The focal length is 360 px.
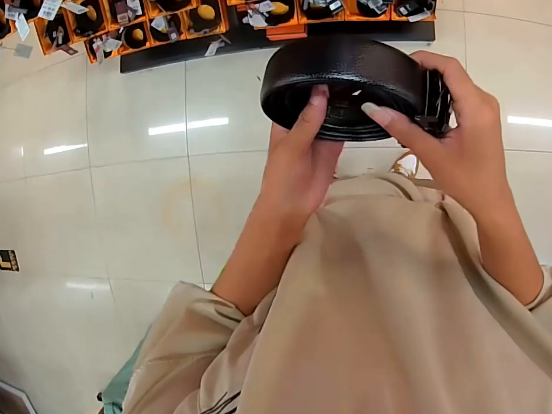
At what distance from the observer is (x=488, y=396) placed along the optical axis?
0.633 feet

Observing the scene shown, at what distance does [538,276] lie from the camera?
12.27 inches

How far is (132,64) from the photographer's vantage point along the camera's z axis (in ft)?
4.846

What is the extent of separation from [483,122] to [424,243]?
221 millimetres

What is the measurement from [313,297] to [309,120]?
0.486 feet

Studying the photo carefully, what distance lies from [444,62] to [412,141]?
6.5 cm

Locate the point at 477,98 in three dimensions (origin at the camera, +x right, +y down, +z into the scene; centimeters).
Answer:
(13.5, -7.8, 21.4)

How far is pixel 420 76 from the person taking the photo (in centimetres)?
22.6

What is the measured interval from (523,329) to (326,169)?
0.800 ft

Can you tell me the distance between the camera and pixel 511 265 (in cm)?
28.4

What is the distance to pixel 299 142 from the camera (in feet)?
0.972

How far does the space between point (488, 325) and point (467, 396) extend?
9.7 centimetres

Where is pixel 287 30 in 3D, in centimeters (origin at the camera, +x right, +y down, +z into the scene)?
(1.6, -65.5, 123.0)

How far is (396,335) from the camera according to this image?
258mm

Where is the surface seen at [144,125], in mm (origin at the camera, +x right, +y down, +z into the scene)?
(-623, -374, 1571)

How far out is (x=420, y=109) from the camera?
0.745 feet

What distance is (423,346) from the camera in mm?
245
